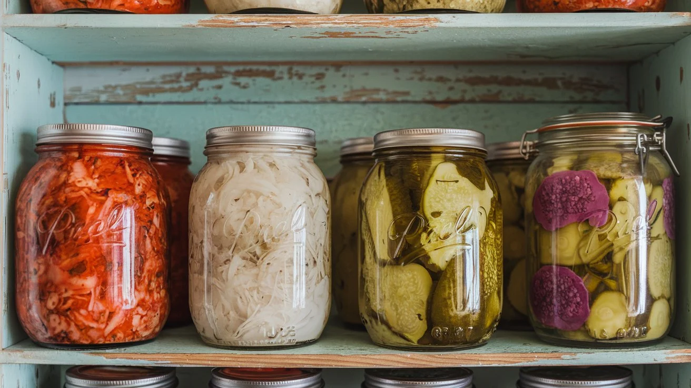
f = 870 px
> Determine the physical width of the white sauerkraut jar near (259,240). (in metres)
~0.105 metres.
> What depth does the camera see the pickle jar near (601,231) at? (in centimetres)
~64.4 centimetres.
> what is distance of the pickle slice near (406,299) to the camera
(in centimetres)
~64.1 centimetres.
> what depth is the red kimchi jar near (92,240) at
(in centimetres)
~64.1 centimetres.
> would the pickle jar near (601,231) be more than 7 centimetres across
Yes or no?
Yes.
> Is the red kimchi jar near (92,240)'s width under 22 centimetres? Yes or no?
Yes.
